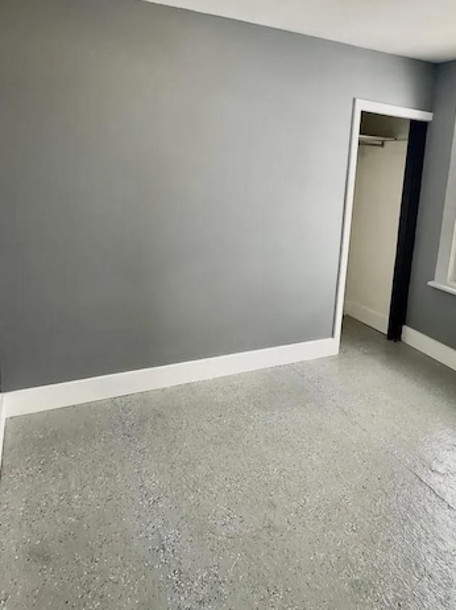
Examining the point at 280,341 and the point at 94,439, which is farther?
the point at 280,341

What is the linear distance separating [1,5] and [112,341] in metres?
1.90

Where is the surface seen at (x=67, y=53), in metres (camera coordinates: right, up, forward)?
(-0.85, 1.37, 2.31)

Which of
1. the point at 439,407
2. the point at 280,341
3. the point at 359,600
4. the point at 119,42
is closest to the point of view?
the point at 359,600

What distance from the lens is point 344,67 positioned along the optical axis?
290 centimetres

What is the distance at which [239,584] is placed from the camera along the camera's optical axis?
5.87 ft

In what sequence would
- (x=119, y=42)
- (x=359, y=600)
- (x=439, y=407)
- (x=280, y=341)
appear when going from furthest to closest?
(x=280, y=341) → (x=439, y=407) → (x=119, y=42) → (x=359, y=600)

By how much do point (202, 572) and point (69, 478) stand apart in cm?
83

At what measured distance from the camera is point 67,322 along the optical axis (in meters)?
2.77

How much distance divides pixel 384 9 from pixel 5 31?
6.52 ft

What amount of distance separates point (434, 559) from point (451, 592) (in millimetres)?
140

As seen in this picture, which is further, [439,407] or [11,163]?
[439,407]

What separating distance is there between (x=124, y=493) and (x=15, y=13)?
2394 mm

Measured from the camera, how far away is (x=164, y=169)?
106 inches

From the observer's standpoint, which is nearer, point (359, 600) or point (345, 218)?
point (359, 600)

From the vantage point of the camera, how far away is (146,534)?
2018 mm

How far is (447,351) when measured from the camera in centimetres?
345

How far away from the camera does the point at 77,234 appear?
2637 millimetres

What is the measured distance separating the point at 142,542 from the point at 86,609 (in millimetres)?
299

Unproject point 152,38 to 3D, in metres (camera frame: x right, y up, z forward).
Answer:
(-0.43, 1.56, 2.43)

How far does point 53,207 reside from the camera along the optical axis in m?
2.55

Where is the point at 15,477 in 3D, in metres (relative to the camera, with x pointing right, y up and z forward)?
(-0.95, -0.75, 2.34)

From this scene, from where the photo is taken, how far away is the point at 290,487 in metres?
2.24
